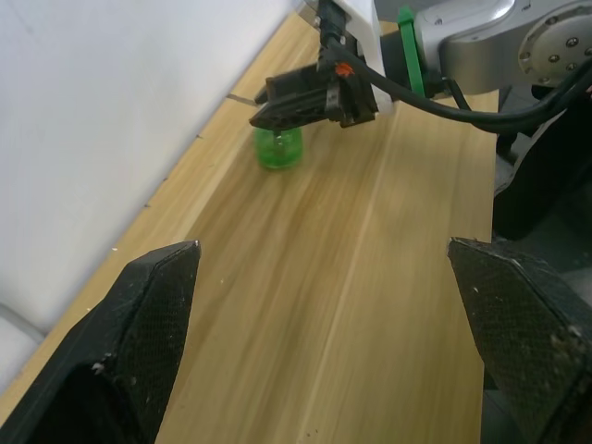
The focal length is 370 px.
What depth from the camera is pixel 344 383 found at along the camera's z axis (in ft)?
0.757

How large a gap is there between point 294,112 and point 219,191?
10.5cm

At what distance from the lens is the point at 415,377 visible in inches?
8.99

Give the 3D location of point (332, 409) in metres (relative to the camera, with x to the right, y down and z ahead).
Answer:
(0.023, 0.117, 0.223)

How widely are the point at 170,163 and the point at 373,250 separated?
217 millimetres

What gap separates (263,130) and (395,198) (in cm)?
12.9

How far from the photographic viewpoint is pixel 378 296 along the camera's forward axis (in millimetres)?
261

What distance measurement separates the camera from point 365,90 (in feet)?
0.825

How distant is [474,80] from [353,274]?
0.514 feet

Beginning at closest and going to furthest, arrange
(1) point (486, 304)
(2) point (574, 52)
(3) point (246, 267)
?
(1) point (486, 304) < (2) point (574, 52) < (3) point (246, 267)

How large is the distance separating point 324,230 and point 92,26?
22.1 cm

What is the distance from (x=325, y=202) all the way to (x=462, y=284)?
22.3 centimetres

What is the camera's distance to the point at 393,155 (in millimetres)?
338

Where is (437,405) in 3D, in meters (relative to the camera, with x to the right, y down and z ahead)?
(0.086, 0.113, 0.219)

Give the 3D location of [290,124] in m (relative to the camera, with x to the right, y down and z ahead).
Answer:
(-0.004, -0.079, 0.300)

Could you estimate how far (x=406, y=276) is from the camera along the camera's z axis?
0.267 metres

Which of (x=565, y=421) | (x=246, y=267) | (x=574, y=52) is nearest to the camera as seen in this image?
(x=565, y=421)

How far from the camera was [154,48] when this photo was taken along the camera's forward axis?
1.005ft

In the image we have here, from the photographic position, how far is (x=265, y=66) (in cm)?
45.4

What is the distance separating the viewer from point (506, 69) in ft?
0.757

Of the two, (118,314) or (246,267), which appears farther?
(246,267)

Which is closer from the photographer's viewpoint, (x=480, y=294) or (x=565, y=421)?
(x=565, y=421)

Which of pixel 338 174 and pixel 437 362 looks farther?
pixel 338 174
